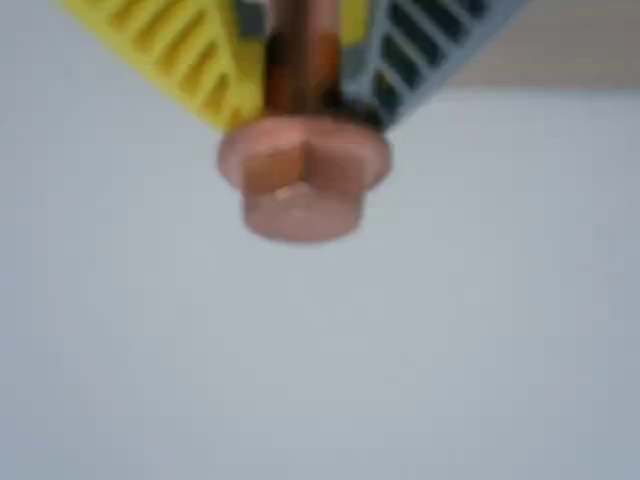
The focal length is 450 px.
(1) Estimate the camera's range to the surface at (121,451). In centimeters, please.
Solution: 36.6cm
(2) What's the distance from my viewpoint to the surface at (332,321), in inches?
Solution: 14.4in
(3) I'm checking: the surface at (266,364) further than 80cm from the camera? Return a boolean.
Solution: false
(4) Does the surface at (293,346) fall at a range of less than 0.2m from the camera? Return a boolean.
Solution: false
